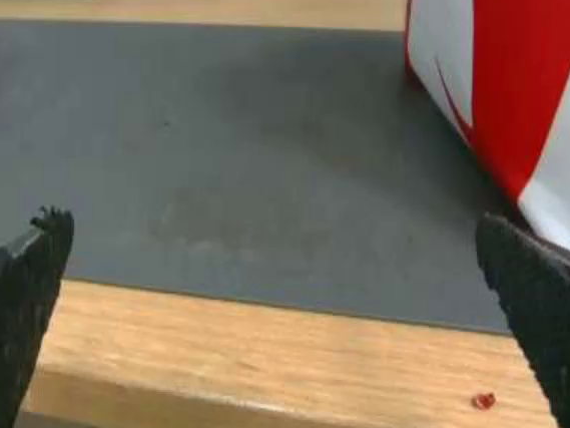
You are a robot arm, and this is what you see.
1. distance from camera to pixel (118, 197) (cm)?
Approx. 31.2 cm.
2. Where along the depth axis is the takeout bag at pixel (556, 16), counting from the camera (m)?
Approx. 0.225 m.
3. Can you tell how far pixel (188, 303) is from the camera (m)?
Approx. 0.246 m.
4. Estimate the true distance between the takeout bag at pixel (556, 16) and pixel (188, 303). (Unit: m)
Approx. 0.196 m.
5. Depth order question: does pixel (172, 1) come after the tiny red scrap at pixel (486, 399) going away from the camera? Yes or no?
Yes.
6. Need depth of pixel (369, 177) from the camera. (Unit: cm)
Approx. 33.6 cm.
